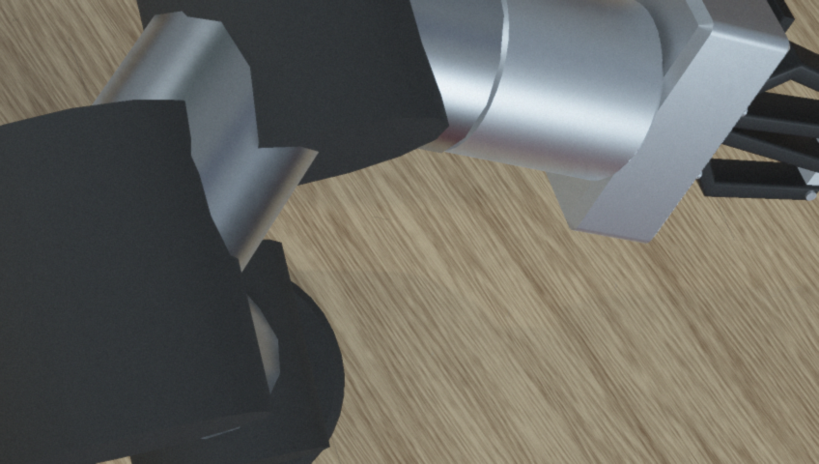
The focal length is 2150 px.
The range from the camera to the surface at x=654, y=22 is 31.8 inches.
Along the camera's viewing axis, the surface at x=14, y=341 is 26.4 inches out.
The z-distance from the camera to the surface at x=485, y=180 is 47.1 inches.
